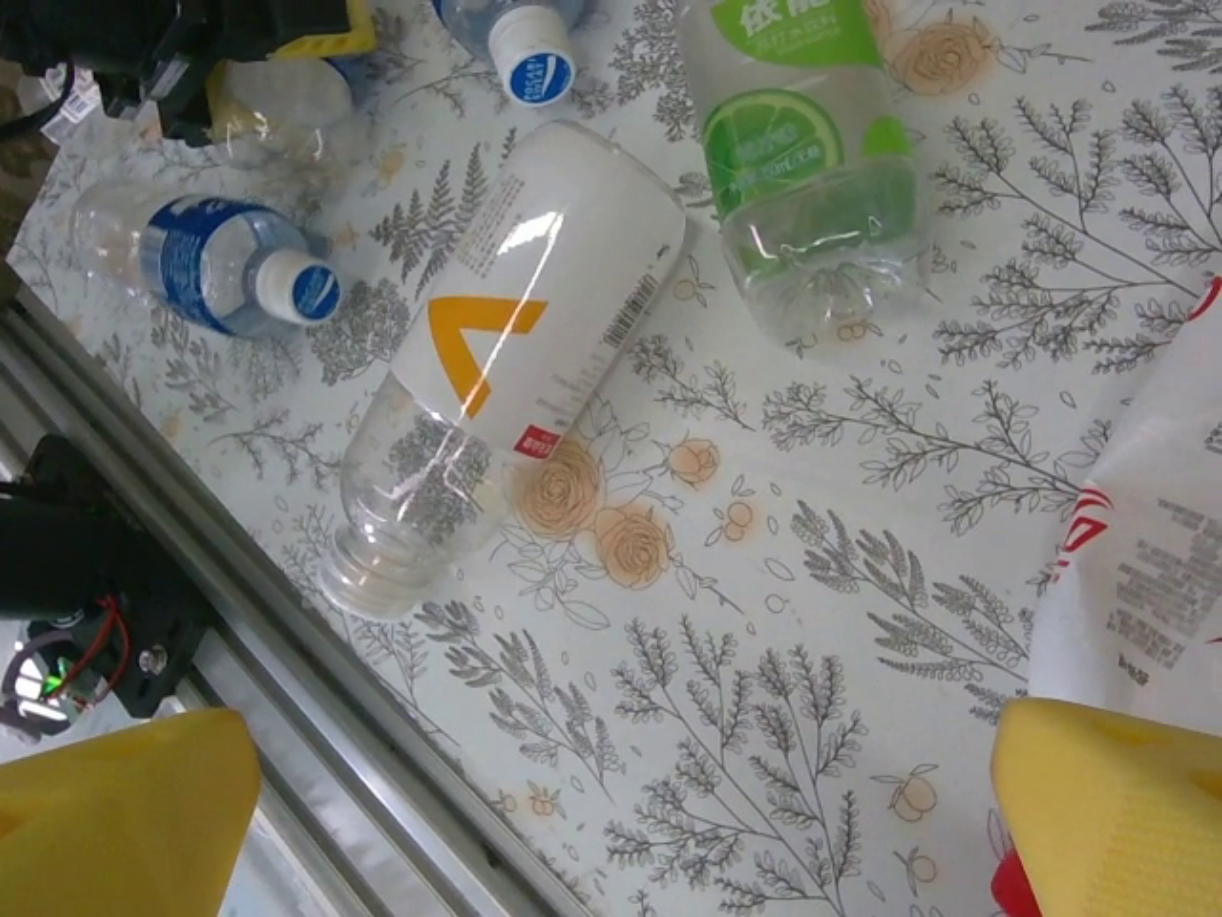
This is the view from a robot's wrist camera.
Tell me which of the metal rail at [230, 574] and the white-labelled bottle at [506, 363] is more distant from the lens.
The more distant is the metal rail.
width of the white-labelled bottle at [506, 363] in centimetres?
Approximately 6.2 cm.
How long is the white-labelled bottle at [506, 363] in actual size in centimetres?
18.7 cm or so.
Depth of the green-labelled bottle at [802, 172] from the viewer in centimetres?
About 20.6 cm.
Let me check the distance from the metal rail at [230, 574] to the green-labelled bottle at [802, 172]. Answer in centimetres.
Estimated: 32.7 cm.
